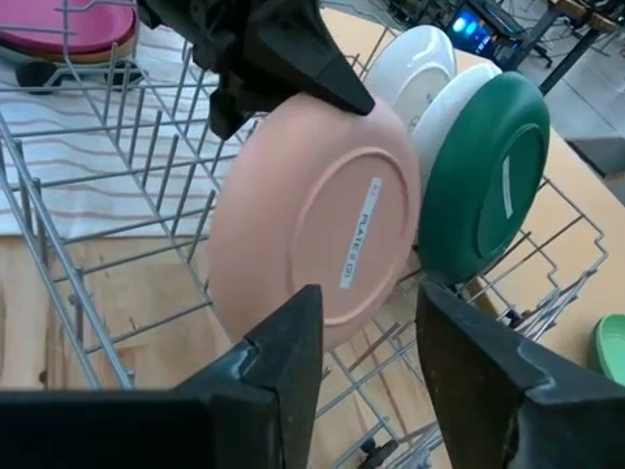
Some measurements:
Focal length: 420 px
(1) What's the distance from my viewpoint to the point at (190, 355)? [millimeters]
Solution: 384 millimeters.
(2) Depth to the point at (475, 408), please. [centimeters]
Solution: 7 centimeters.
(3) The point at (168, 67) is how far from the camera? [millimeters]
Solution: 627 millimeters.
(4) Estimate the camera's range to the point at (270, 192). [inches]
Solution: 8 inches.
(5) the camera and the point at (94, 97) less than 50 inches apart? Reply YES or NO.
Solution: YES.
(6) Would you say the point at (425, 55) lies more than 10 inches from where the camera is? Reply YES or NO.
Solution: YES.
